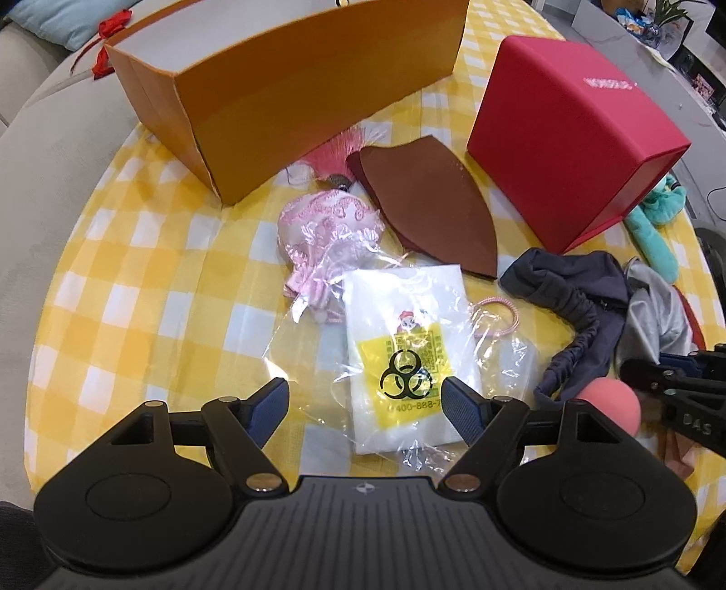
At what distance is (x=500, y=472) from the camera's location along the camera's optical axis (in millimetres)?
61

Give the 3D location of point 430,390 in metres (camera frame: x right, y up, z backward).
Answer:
(0.034, -0.044, -0.164)

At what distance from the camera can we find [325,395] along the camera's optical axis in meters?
0.17

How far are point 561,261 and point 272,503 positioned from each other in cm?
21.4

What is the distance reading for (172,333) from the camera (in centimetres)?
18.2

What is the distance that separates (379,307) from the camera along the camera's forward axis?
0.18m

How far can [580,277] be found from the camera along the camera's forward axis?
19.6 centimetres

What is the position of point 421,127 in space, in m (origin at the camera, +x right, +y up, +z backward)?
(0.050, 0.149, -0.259)

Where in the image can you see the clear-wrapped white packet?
(403, 344)

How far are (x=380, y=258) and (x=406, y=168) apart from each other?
3.26 inches

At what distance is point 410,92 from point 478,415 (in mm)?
294

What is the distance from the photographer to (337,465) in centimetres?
16.0

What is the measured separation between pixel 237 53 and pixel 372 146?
0.12 meters

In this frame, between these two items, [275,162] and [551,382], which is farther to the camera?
[275,162]

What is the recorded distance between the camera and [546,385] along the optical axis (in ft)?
0.53

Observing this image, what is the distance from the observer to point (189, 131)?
0.15 metres

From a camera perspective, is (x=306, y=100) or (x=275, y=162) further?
(x=275, y=162)

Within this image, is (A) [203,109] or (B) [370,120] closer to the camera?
(A) [203,109]
